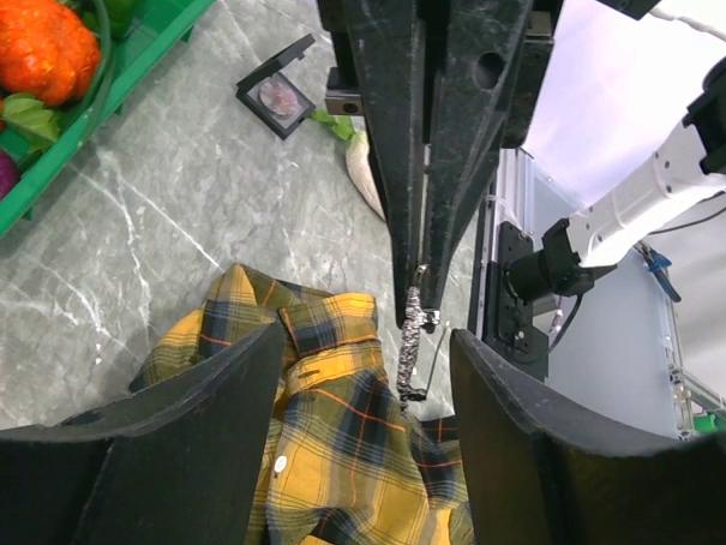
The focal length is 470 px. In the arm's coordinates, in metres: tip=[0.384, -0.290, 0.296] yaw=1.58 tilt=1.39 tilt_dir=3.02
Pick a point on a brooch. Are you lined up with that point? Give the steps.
Brooch: at (408, 341)
Spot straight below the gripper: (363, 337)
Offset right in the image ≈ 0.004 m
Offset up in the image ≈ -0.006 m
Image right, in the arm's axes = (cos(yaw), sin(yaw)) = (cos(1.58), sin(1.58)) = (-0.009, 1.000)
Image up, in the arm's axes = (-sin(yaw), cos(yaw)) = (-1.000, -0.009)
Move = offset right × image right + offset up × image up = 0.004 × (-0.009, 1.000) + (-0.006) × (-1.000, -0.009) = (0.006, 0.004) m
New position = tip + move = (0.384, -0.290) + (0.006, 0.004) = (0.390, -0.286) m
Distance to move = √(0.006² + 0.004²) = 0.007 m
Lined up (within 0.02 m)? 0.007 < 0.02, so yes
